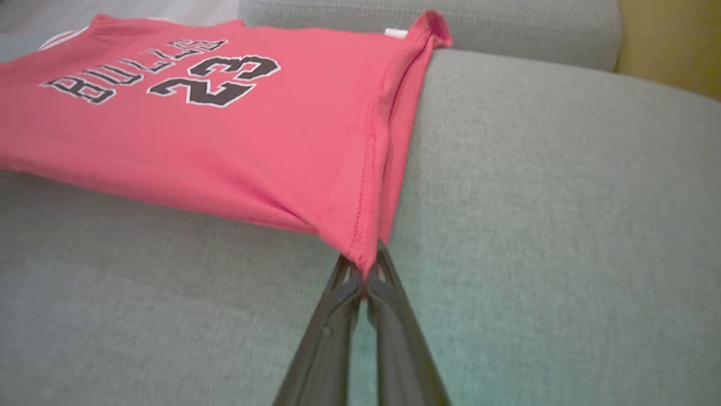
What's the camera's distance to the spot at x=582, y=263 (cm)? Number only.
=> 16.0
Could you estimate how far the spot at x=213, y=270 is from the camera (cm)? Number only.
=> 16.4
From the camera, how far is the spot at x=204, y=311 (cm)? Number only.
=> 15.4
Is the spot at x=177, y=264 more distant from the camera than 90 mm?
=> Yes.
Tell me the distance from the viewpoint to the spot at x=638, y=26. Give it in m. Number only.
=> 0.348
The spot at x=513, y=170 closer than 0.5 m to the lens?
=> Yes.
